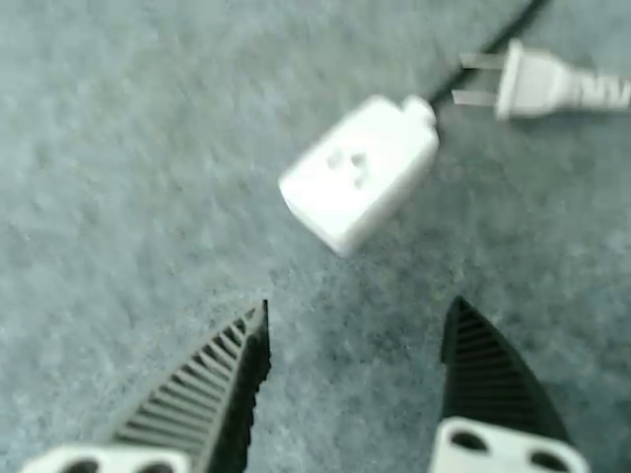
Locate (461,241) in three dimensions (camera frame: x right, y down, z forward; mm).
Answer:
(49, 1, 148)

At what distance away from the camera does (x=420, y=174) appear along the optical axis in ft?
0.47

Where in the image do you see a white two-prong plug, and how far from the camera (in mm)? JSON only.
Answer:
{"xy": [537, 84], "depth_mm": 147}

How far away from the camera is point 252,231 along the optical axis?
0.17 m

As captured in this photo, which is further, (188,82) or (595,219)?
(188,82)

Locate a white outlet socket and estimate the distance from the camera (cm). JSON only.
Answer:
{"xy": [359, 172], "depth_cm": 14.1}

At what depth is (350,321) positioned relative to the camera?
0.494ft

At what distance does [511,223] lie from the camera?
14.5 cm

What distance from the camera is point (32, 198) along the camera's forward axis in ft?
0.65

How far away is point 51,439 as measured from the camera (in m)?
0.17

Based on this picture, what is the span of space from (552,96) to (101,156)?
179 mm

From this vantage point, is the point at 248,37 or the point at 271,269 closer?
the point at 271,269

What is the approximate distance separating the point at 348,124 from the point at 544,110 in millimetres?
67

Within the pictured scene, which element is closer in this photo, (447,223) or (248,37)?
(447,223)

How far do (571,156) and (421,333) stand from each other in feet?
0.25

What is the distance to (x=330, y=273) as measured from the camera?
15.6 centimetres

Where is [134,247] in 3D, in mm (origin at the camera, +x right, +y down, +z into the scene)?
(-72, 4, 179)

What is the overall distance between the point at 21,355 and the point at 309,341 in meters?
0.12

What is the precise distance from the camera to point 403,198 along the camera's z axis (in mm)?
143
